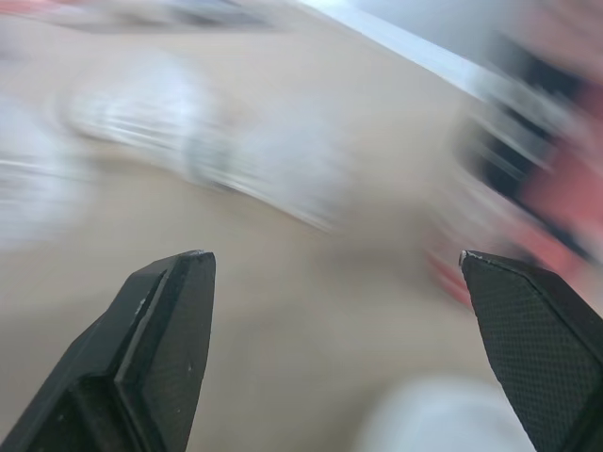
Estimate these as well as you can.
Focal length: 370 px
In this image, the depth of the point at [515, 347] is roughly 7.8 cm.
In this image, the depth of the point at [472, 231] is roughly 14.4 cm.
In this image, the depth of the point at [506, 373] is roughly 8.1 cm.
